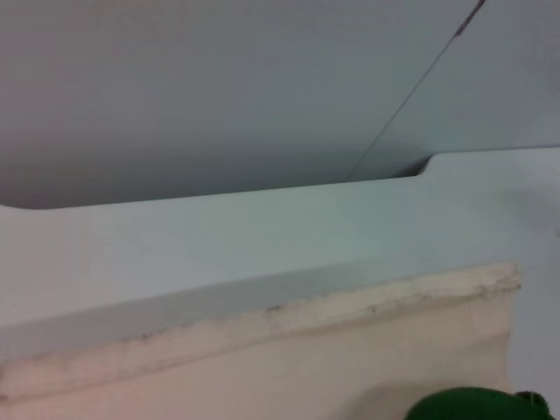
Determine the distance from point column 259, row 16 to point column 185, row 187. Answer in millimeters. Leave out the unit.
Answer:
153
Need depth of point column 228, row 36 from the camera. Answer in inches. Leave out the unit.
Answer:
11.5
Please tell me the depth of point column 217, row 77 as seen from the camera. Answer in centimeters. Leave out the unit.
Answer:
31.5
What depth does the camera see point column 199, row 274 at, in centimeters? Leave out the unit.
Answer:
33.2
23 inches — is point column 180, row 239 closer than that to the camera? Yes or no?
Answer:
Yes
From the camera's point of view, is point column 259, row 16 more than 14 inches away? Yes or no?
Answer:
No
